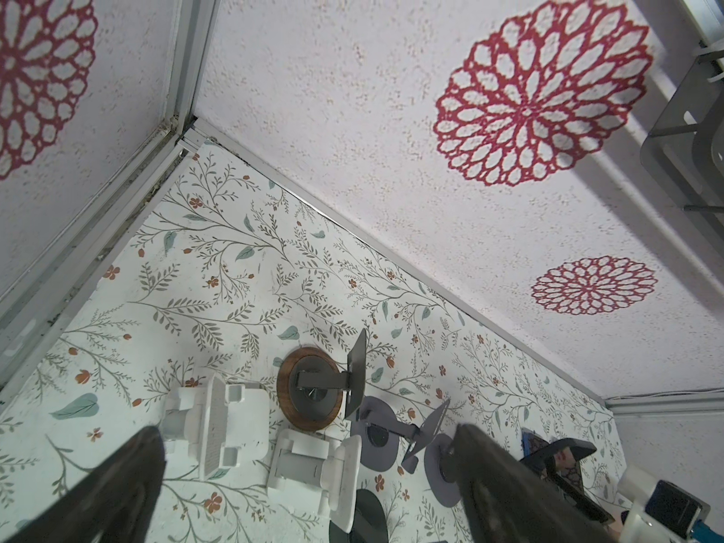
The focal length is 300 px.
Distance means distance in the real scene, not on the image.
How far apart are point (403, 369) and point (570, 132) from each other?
0.366 metres

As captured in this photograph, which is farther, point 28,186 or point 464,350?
point 464,350

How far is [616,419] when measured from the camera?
919 mm

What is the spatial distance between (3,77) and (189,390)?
27.2 cm

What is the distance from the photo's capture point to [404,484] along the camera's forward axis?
1.381 ft

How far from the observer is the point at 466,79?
380 mm

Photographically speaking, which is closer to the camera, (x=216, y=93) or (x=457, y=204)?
(x=216, y=93)

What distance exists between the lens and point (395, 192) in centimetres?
51.9

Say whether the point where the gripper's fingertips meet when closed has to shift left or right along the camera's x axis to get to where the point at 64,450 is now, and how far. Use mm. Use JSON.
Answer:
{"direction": "left", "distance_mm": 234}

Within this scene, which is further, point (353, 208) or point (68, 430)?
point (353, 208)

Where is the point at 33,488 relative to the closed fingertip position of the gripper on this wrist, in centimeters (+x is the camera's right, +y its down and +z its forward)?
(-24.2, 11.2, 10.8)

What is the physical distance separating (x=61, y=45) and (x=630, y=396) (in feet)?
4.042

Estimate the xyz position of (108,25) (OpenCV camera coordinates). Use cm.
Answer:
(-21.7, -20.0, 22.7)

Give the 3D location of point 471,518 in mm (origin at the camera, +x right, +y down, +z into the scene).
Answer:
(30, 65, 92)

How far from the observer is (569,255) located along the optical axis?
57.6cm

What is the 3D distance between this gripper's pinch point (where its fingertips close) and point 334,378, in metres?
0.260

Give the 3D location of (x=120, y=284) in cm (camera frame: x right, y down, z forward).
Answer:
(-25.7, 1.3, 28.6)

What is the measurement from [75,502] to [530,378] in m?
0.790

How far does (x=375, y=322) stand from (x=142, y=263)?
0.335m

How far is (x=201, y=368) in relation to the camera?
31.0 centimetres

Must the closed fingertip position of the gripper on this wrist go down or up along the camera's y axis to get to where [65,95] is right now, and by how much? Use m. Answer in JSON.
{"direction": "up", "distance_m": 0.190}

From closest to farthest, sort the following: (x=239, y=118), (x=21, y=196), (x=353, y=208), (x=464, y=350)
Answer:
(x=21, y=196) → (x=239, y=118) → (x=353, y=208) → (x=464, y=350)

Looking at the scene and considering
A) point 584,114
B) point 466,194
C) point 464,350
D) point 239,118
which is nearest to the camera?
point 584,114

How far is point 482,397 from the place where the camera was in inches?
23.18

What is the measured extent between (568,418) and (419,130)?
678 millimetres

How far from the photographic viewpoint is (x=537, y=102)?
393 millimetres

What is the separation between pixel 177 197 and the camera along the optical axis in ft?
1.182
